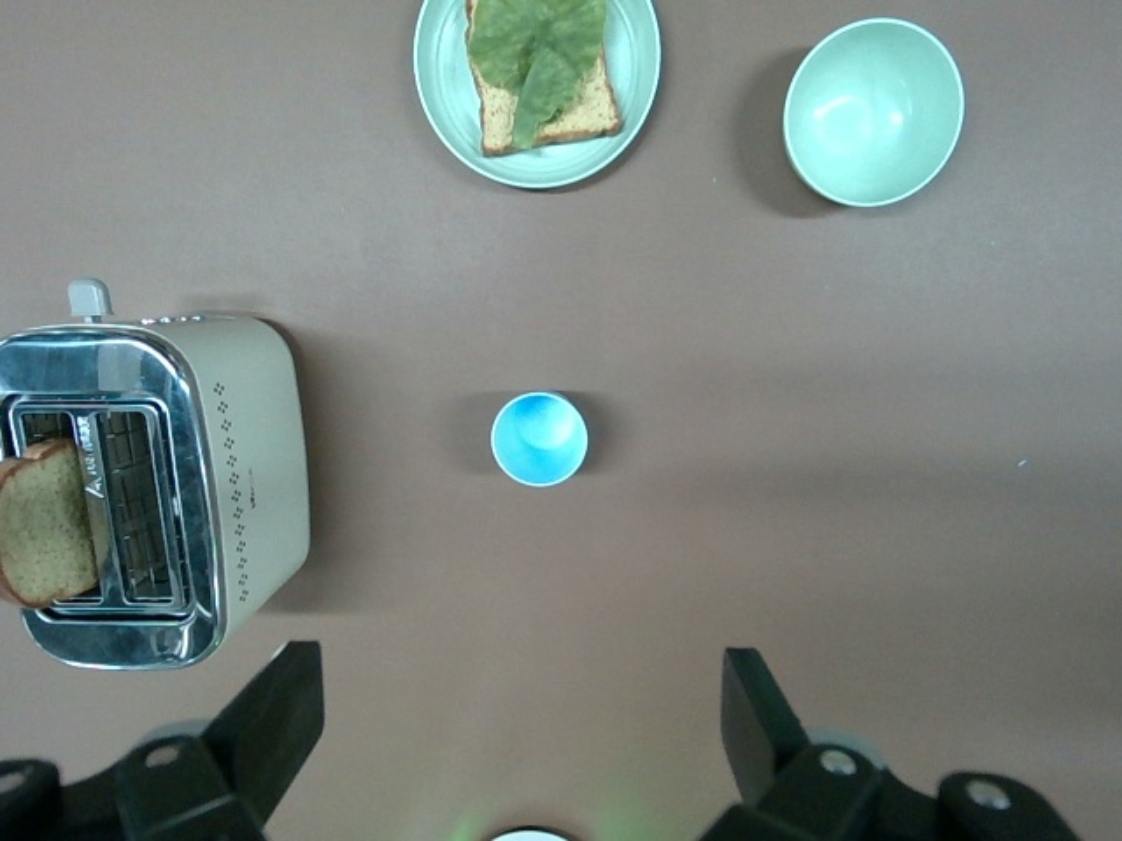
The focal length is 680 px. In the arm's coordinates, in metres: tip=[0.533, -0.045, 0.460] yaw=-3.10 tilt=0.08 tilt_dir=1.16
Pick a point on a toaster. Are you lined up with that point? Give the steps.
Toaster: at (177, 407)
Where the gripper would land: (573, 416)
Offset right in the picture ≈ -0.260 m
Offset up in the picture ≈ 0.034 m
Picture right, in the arm's axes = (cos(yaw), sin(yaw)) = (cos(-3.10), sin(-3.10)) = (-0.999, -0.042)
Picture up, in the arm's axes = (-sin(yaw), cos(yaw)) = (0.042, -0.999)
Move = offset right × picture right + offset up × picture up = -0.260 × (-0.999, -0.042) + 0.034 × (0.042, -0.999) = (0.261, -0.023) m
New position = tip + move = (0.533, -0.045) + (0.261, -0.023) = (0.794, -0.068) m
Length of the move = √(0.261² + (-0.023)²) = 0.262 m
Lined up (within 0.02 m)? 0.262 ≥ 0.02, so no
